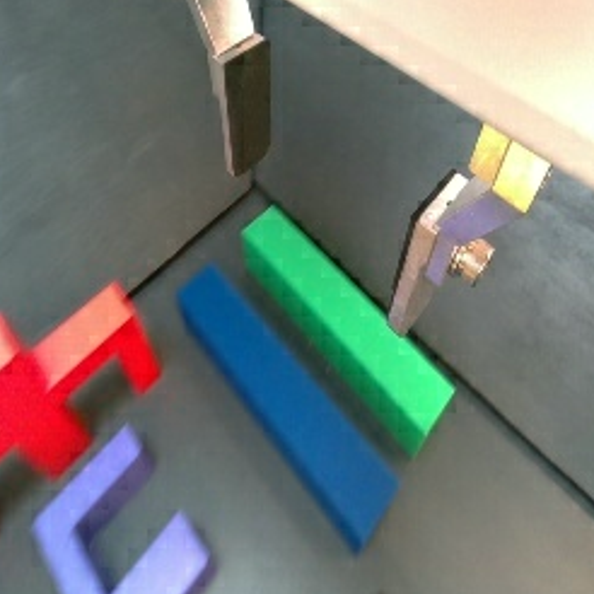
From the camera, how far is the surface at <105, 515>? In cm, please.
Maybe 25.4 cm.
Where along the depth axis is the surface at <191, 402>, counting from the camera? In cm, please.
It's roughly 30.5 cm from the lens.
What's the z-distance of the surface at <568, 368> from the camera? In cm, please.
27.1 cm from the camera.
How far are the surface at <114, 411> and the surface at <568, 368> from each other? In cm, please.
It's about 34.5 cm.
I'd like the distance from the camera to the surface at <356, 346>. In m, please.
Estimated at 0.287 m.
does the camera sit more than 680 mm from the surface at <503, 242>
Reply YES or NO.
NO
